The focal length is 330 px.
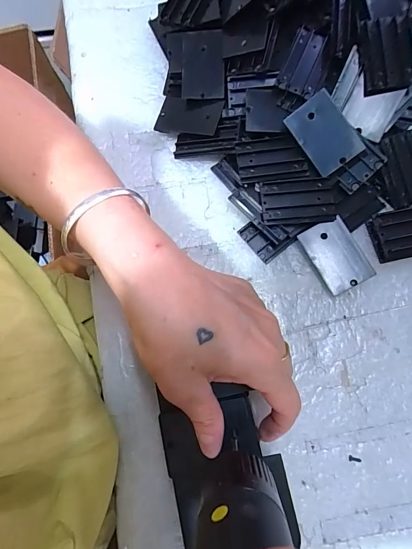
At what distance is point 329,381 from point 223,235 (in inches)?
5.38

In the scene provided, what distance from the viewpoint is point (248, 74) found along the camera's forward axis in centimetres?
27.3

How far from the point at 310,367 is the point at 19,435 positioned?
7.40 inches

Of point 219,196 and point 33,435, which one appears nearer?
point 33,435

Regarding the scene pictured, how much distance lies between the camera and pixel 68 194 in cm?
18.5

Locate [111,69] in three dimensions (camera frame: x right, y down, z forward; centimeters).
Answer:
(-8.9, -19.2, 30.9)

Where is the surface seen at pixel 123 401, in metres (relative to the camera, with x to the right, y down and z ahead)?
(-0.060, 0.091, 0.238)

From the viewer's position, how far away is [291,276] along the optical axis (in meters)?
0.261

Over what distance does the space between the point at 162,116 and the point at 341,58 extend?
15.1cm

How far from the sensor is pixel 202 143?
0.907 ft

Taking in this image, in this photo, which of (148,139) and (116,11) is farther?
(116,11)

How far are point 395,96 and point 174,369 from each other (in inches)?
10.15

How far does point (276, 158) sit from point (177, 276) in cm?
14.7

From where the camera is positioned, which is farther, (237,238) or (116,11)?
(116,11)

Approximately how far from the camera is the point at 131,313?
6.66 inches

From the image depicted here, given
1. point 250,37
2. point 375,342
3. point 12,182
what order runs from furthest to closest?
1. point 250,37
2. point 375,342
3. point 12,182

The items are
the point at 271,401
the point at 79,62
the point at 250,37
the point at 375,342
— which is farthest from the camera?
the point at 79,62

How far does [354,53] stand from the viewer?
257 mm

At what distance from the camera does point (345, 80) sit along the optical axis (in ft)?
0.850

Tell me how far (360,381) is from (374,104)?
211 mm

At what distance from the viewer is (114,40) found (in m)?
0.315

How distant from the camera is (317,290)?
0.846 ft

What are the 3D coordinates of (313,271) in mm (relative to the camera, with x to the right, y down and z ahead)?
(85, -3, 261)
